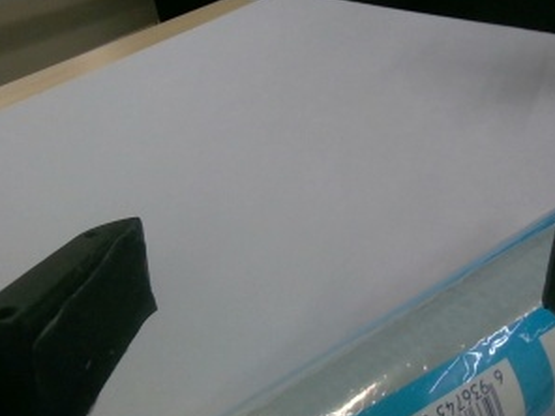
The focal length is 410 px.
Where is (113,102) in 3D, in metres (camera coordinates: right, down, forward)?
(-0.149, -0.097, 0.382)

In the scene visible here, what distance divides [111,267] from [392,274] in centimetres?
18.1

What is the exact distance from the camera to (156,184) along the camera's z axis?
0.956 ft

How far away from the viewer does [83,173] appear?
0.304 metres

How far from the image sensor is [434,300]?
15.0cm

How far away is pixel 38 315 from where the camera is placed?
57 millimetres

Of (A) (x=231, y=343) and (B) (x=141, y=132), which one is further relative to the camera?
(B) (x=141, y=132)

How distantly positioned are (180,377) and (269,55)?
36.2cm

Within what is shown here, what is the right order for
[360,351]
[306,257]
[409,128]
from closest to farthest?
[360,351] → [306,257] → [409,128]

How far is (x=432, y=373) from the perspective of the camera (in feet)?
0.412

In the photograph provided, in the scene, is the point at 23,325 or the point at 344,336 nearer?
the point at 23,325

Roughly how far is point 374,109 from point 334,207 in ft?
0.442

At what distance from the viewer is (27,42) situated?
4.775ft

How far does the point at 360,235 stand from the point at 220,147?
0.138m

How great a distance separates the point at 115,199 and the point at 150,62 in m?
0.227

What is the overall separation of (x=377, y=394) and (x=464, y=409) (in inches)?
1.06

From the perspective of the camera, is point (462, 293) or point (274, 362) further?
point (274, 362)

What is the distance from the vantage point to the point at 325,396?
0.128 metres

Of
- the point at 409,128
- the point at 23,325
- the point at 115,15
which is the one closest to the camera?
the point at 23,325

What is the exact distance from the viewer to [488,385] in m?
0.125

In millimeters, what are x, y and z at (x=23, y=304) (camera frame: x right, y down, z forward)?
(-34, 13, 57)

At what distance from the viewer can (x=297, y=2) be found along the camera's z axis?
1.945 ft

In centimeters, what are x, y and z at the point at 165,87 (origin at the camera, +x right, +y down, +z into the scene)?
(-10.7, -11.7, 40.1)
